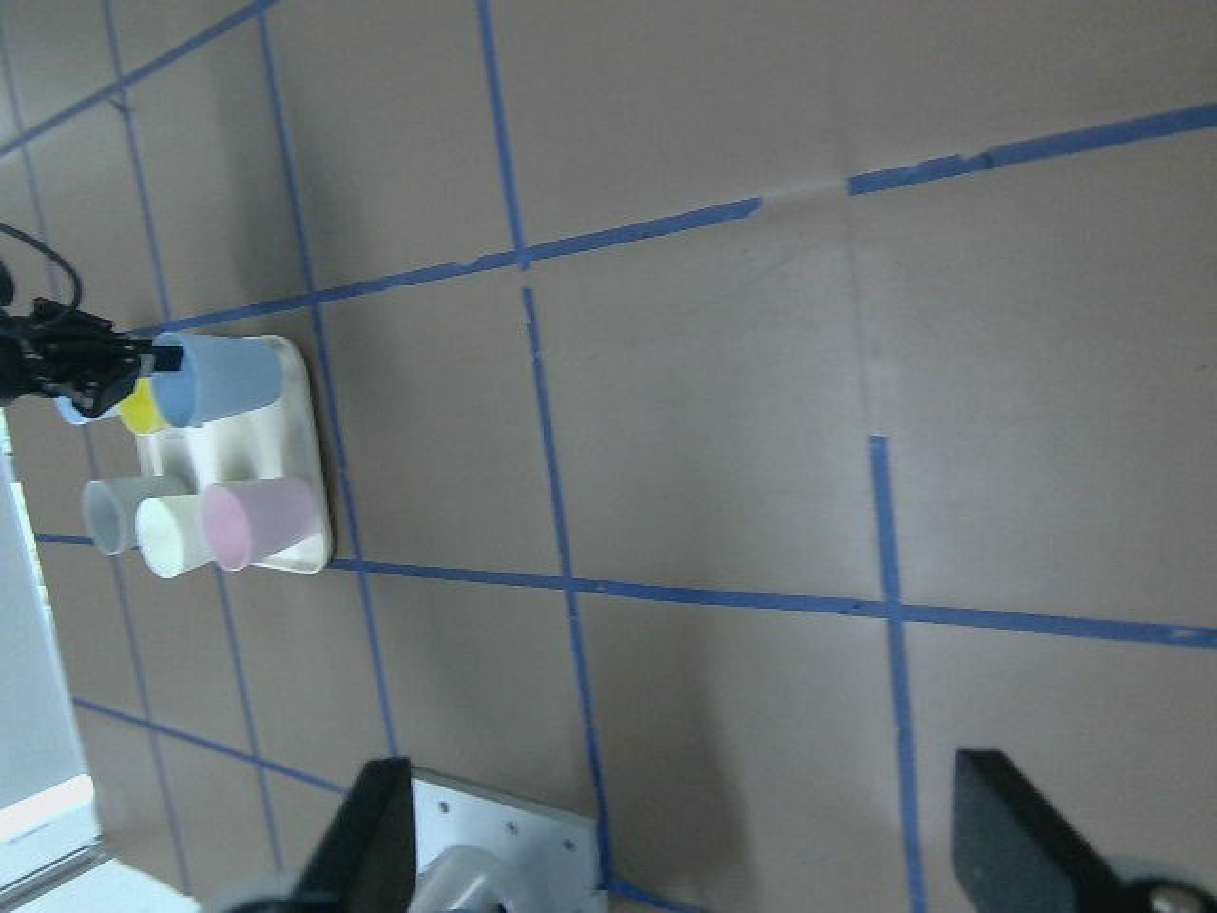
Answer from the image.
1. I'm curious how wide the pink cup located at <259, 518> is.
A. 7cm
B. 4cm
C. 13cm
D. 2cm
A. 7cm
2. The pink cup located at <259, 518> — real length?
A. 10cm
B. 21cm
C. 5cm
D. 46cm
A. 10cm
